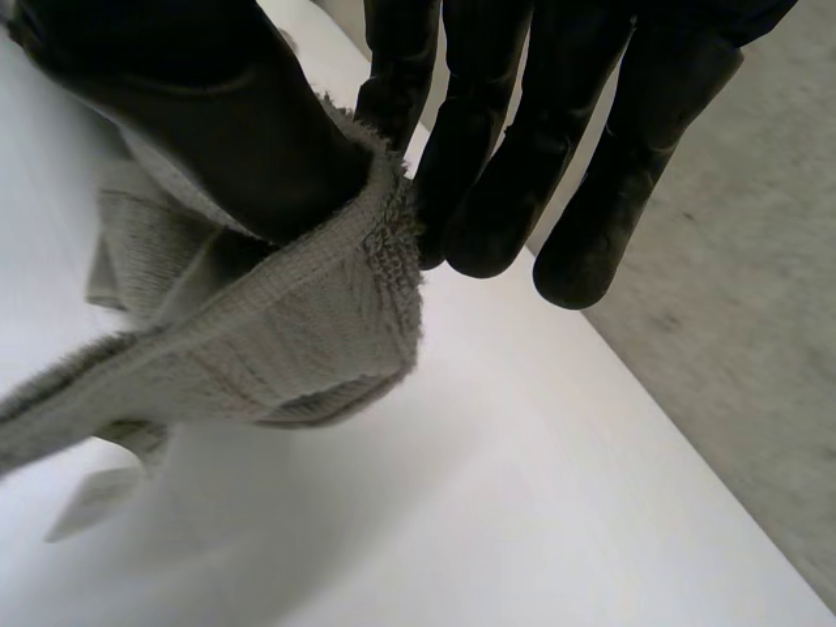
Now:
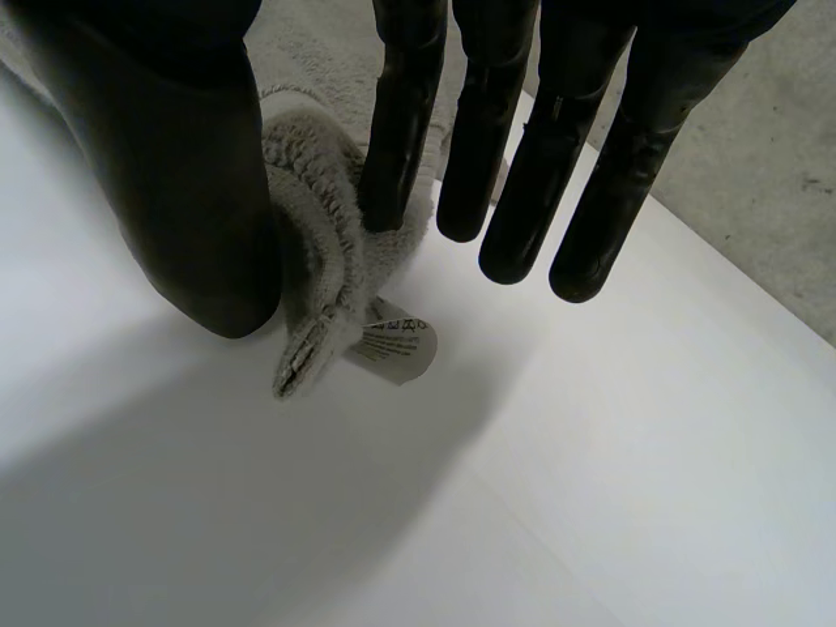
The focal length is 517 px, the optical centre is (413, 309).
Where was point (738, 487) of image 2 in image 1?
out of view
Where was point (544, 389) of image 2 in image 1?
out of view
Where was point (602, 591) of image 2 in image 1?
out of view
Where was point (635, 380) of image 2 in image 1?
out of view
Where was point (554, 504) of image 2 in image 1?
out of view
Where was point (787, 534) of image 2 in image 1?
out of view
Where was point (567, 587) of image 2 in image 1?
out of view
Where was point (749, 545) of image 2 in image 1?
out of view
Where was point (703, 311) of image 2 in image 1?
[689, 600]
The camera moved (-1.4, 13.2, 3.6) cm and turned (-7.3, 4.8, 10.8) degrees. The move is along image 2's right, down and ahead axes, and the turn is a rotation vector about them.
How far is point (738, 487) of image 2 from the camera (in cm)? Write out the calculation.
In image 1: out of view, so can't triangulate
Depth ≈ 23.6 cm
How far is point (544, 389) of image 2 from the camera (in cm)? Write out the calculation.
In image 1: out of view, so can't triangulate
Depth ≈ 21.1 cm
